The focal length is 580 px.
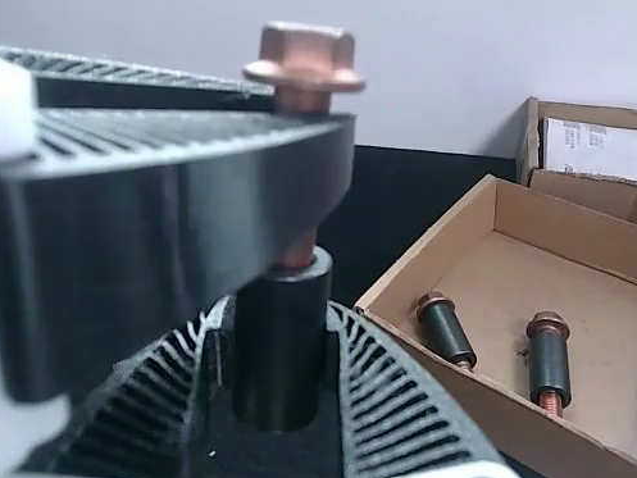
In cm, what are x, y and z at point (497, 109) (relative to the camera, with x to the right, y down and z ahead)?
(13.8, -10.0, 45.2)

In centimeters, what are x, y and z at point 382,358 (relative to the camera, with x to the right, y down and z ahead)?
(1.2, 2.2, 11.1)

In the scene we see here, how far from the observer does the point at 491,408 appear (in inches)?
10.14

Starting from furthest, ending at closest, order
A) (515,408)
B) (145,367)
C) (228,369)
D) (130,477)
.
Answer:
(515,408) > (228,369) > (145,367) > (130,477)

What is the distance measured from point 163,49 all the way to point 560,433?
15.68 inches

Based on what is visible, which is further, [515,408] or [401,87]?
[401,87]

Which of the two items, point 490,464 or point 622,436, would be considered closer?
point 490,464

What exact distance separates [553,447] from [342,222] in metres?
0.210

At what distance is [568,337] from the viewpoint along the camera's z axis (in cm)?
30.5

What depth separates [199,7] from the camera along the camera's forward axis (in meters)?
0.444

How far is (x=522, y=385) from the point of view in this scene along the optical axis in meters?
0.292

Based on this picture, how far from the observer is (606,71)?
1.381 feet

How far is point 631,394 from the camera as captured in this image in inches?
11.29

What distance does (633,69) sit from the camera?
41.8cm

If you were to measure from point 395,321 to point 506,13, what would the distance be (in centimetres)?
24.3

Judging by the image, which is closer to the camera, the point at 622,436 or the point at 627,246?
the point at 622,436

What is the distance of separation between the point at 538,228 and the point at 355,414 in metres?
0.301

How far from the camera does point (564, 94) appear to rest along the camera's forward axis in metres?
0.436

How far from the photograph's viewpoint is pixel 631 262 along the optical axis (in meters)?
0.342

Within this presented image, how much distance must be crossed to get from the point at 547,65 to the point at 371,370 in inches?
15.17

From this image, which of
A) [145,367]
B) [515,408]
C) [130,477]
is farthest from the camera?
[515,408]

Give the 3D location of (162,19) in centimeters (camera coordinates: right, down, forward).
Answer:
(-12.5, -17.6, 45.5)
